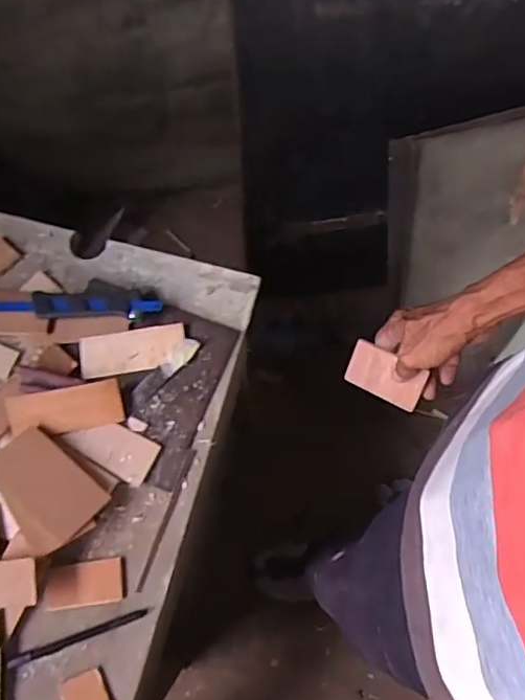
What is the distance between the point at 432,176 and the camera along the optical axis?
81.9cm

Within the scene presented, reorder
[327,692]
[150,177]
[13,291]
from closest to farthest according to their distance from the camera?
1. [13,291]
2. [327,692]
3. [150,177]

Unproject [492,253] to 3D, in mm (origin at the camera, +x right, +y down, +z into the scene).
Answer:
(366, -154, 941)

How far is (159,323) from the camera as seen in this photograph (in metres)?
0.633

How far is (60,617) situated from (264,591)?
0.573 meters

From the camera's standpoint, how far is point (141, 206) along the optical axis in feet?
4.225

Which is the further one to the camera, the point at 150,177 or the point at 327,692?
the point at 150,177

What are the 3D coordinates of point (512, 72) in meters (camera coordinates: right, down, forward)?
(0.312, -0.346, 0.733)

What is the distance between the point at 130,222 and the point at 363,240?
51.2 centimetres

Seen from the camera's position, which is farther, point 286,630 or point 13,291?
point 286,630

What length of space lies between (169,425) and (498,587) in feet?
1.184

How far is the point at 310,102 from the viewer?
0.717 meters

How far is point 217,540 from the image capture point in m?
1.073

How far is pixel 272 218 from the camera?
952 mm

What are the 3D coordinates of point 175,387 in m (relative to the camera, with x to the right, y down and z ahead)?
(-0.093, 0.040, 0.619)

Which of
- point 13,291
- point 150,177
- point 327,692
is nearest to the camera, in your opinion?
point 13,291

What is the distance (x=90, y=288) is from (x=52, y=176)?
25.38 inches

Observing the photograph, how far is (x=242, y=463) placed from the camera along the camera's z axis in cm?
110.6

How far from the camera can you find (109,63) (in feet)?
3.094

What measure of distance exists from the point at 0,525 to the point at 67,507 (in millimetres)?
69

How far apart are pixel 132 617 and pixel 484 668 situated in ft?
1.073

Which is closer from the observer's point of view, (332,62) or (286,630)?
(332,62)

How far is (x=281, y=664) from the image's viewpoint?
1.052 m
